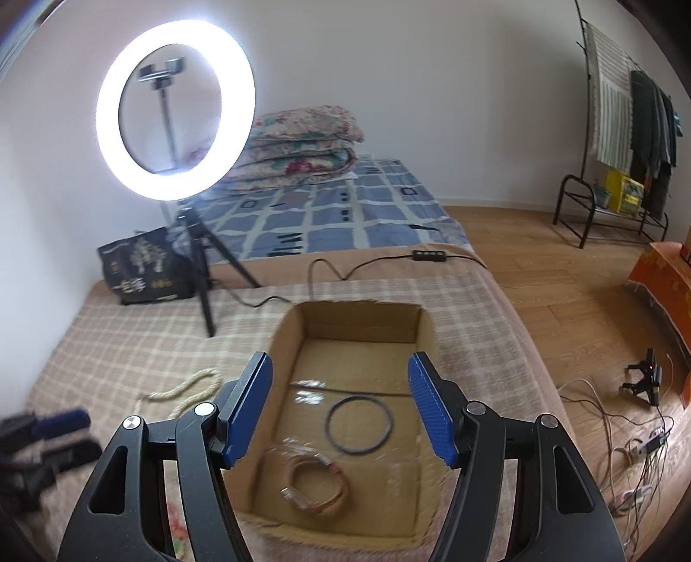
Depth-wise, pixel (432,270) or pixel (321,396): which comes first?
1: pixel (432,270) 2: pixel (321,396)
2
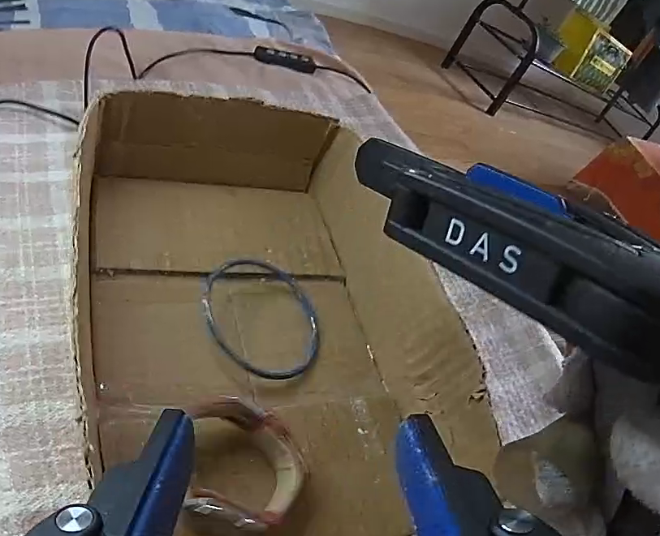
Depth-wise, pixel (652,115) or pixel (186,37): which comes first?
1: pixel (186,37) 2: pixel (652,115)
1
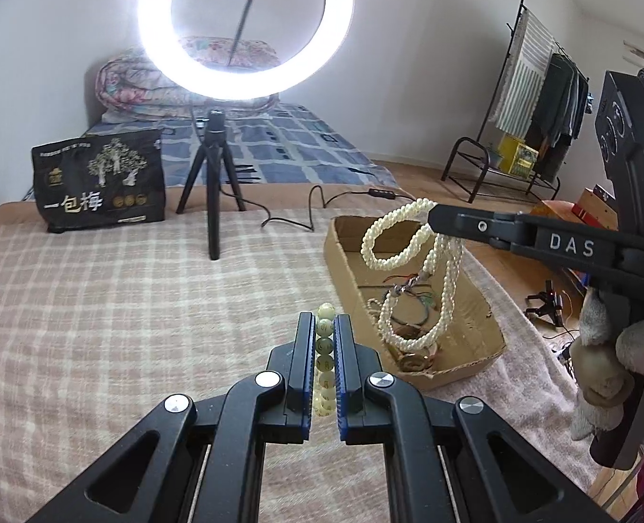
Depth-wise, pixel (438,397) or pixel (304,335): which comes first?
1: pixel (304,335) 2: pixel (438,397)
1
